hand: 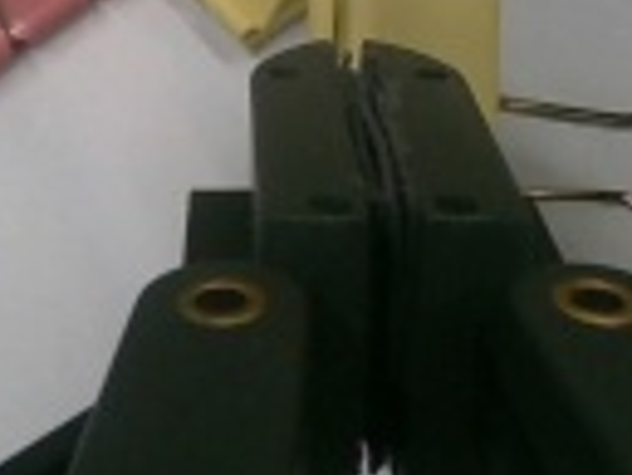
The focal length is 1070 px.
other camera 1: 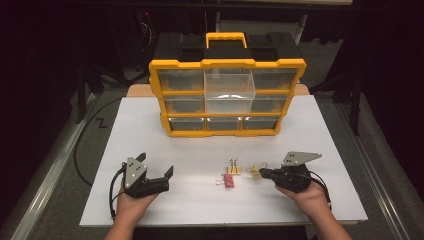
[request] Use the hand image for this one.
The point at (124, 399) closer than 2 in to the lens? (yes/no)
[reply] no
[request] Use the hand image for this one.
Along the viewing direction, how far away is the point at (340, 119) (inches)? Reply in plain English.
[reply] I'd say 4 in.
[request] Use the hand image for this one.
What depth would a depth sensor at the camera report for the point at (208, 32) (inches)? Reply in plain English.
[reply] It's 7 in away.
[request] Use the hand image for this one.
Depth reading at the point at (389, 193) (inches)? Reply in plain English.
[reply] The point at (389, 193) sits about 4 in away.
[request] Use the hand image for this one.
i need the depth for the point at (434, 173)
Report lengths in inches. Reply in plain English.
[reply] 4 in from the camera.
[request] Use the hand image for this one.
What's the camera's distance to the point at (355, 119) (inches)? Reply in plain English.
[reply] It's 4 in away.
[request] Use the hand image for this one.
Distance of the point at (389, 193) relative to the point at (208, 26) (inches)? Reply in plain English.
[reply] Best guess: 4 in.
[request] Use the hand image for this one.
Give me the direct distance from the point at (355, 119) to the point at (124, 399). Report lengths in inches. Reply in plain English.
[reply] Roughly 2 in in a straight line.
